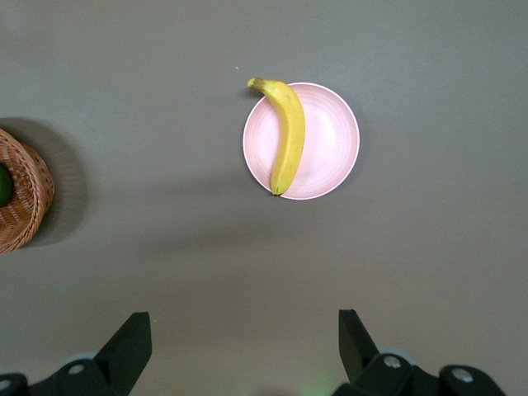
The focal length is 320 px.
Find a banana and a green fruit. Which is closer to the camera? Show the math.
Banana: at (281, 95), depth ≈ 50.9 cm
Green fruit: at (6, 181), depth ≈ 56.7 cm
Depths: 50.9 < 56.7
Closer: banana
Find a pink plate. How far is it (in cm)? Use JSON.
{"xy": [332, 131], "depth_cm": 54.8}
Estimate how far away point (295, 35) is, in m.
0.528
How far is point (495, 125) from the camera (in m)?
0.533
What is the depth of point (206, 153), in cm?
58.2
